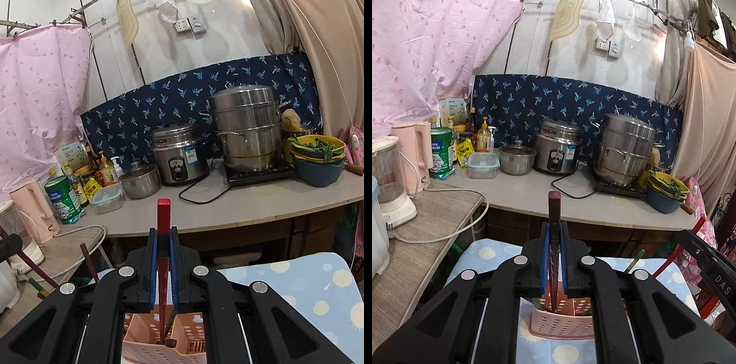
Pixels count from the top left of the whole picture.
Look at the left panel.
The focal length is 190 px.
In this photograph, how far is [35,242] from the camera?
51.8 cm

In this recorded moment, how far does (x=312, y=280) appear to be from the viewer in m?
0.293

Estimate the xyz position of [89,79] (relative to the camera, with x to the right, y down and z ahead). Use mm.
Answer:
(-625, -719, 1068)

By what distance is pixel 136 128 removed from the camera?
108.2 cm

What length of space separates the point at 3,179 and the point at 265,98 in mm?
1082

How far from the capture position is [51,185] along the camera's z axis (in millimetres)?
678

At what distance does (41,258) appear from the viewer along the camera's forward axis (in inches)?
17.87

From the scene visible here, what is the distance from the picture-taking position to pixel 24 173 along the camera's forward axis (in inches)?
25.66

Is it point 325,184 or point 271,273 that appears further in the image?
point 325,184

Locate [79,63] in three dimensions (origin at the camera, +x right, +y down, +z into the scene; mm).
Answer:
(-636, -773, 916)

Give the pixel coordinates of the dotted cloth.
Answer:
[316, 288]

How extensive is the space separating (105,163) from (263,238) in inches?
34.13

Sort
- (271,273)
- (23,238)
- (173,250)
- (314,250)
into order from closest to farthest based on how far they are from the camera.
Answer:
1. (173,250)
2. (271,273)
3. (23,238)
4. (314,250)

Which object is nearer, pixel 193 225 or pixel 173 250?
pixel 173 250

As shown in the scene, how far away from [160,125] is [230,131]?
0.504 metres

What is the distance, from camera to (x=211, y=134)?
1026 millimetres

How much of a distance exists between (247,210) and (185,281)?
53.7 centimetres

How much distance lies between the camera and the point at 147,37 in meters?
0.927
